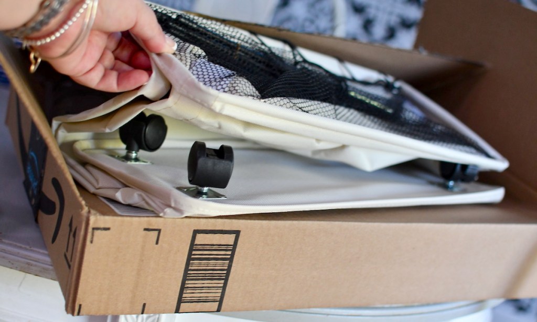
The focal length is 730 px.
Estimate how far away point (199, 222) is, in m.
0.597
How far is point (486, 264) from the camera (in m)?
0.797
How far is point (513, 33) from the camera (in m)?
0.996
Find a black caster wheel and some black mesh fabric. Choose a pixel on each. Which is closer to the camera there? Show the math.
Black caster wheel: pixel (208, 170), depth ≈ 60.7 cm
Black mesh fabric: pixel (297, 83), depth ≈ 73.2 cm
Comparison: 60.7 < 73.2
Closer to the camera: black caster wheel
